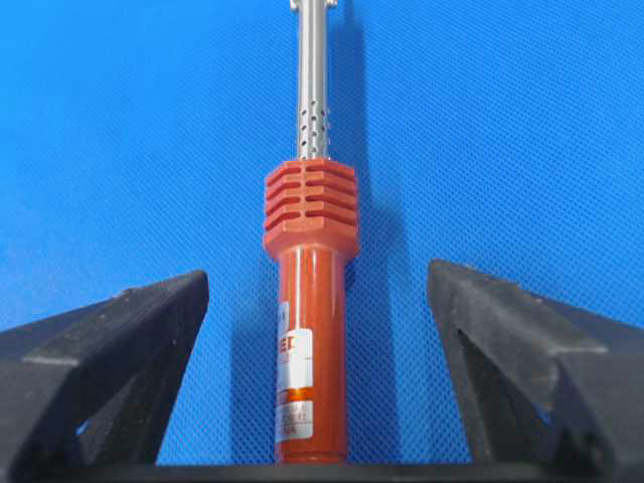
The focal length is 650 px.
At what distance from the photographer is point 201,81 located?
0.205 meters

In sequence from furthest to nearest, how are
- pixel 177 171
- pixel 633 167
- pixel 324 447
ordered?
pixel 177 171, pixel 633 167, pixel 324 447

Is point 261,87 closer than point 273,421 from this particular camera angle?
No

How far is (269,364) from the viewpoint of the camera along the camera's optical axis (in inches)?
6.20

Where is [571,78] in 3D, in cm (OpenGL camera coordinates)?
(6.9, 4.7, -17.8)

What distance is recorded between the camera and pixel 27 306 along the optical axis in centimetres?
18.0

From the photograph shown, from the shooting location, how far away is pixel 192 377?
0.526 ft

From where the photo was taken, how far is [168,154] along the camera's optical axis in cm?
19.4

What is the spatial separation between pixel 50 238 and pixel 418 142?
0.109 metres

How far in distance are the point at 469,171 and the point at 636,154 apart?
0.041 metres

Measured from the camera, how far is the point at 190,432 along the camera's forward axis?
155 millimetres

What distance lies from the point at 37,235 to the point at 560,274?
144 millimetres

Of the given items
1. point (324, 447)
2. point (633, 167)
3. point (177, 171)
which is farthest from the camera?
point (177, 171)

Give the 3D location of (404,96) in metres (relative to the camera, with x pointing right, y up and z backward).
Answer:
(0.025, 0.044, -0.188)

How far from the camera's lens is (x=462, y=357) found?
5.20 inches

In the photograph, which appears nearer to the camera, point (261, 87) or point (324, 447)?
point (324, 447)

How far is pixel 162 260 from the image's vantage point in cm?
17.8

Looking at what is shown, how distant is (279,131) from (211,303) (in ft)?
0.182

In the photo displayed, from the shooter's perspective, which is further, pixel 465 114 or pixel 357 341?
pixel 465 114

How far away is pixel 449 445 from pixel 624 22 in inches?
5.06

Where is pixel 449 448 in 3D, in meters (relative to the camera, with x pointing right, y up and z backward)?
(0.028, -0.042, -0.140)

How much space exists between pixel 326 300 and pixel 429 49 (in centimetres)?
8.8

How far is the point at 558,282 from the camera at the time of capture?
0.153 m
